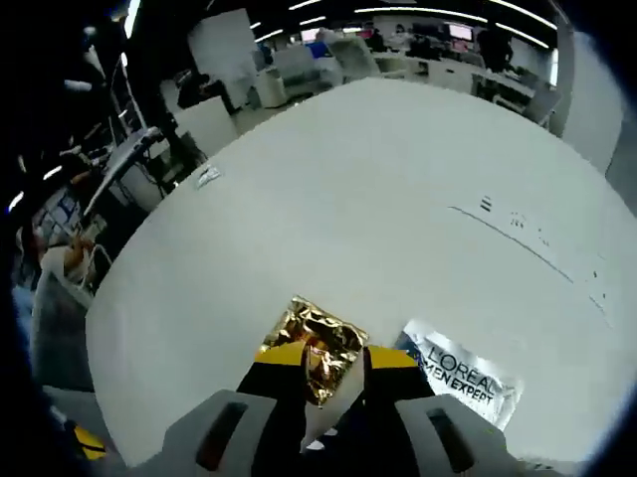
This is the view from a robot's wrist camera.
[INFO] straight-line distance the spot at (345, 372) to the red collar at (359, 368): Red collar not visible.
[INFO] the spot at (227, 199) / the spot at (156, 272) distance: 14.5 centimetres.
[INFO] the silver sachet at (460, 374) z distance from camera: 10.5 centimetres.
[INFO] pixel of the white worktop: (398, 180)
